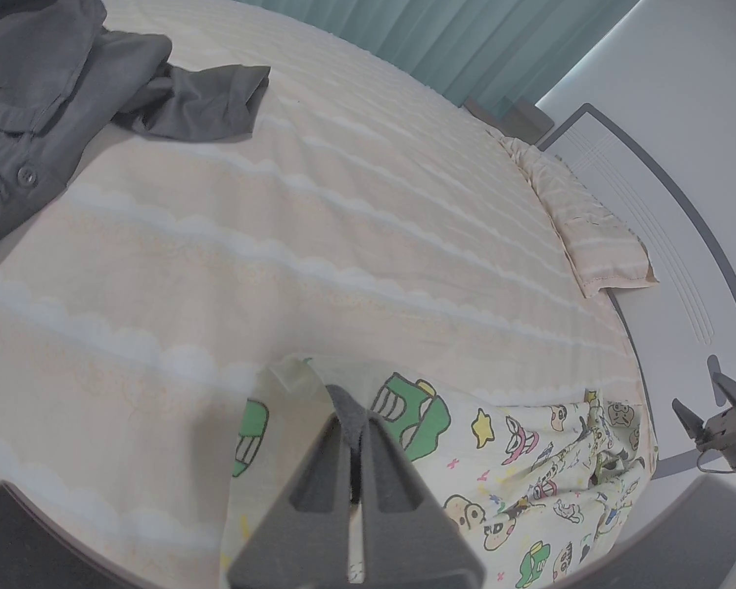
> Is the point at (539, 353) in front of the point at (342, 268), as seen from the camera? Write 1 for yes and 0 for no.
0
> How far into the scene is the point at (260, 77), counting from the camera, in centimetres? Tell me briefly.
Looks like 19.7 cm.
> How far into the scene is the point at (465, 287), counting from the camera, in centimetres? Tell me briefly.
About 24.2 cm from the camera.
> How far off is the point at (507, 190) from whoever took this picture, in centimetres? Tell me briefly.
That's 52.5 cm.
